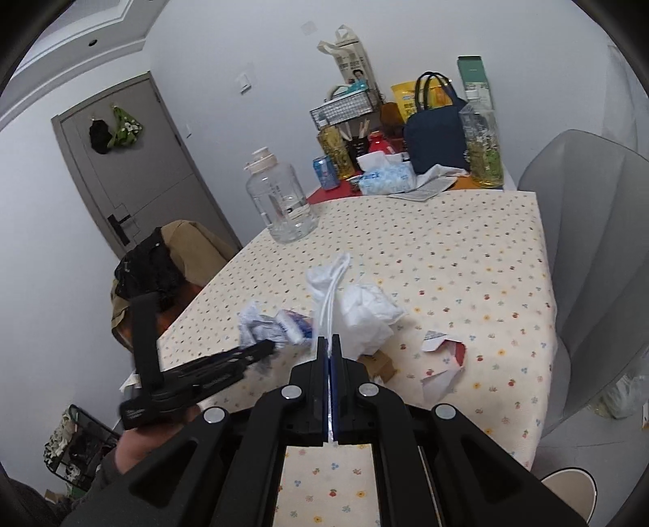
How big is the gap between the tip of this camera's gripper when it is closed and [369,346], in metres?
0.117

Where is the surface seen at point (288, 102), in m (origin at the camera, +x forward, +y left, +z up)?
(0.968, 0.174, 0.840)

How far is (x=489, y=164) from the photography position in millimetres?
424

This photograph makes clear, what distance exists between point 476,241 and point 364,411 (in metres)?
0.371

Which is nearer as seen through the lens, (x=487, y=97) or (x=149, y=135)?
(x=487, y=97)

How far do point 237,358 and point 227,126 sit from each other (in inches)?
59.31

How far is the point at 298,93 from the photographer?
0.910m

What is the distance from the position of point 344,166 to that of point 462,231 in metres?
0.573

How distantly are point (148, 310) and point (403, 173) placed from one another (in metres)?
0.574

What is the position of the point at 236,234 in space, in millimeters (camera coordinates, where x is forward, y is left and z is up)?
(1969, 732, 359)

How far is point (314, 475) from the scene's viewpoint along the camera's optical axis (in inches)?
7.18

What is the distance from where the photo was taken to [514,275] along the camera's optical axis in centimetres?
26.6

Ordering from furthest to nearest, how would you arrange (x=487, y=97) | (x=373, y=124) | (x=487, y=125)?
(x=373, y=124), (x=487, y=97), (x=487, y=125)

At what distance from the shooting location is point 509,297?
246 millimetres

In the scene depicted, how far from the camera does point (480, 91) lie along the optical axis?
521 mm

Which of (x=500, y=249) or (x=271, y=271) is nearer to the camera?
(x=500, y=249)

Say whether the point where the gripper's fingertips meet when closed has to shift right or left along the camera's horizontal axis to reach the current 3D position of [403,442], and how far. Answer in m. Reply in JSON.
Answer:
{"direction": "right", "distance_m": 0.020}

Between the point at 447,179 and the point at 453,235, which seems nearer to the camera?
the point at 453,235

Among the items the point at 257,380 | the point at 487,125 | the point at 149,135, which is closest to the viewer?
the point at 257,380

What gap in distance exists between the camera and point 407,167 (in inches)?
21.36

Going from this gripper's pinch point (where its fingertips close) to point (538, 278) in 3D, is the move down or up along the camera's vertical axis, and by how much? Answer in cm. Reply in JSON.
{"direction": "up", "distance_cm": 3.6}

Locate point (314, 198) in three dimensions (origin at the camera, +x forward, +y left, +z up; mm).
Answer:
(795, 35, 264)

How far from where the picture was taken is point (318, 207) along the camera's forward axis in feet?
2.247

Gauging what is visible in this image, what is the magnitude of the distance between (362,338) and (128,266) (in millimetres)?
782

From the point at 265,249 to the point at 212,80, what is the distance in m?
1.265

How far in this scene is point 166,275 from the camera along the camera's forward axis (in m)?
0.698

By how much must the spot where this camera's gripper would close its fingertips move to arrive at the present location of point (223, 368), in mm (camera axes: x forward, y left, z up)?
(56, 84, -38)
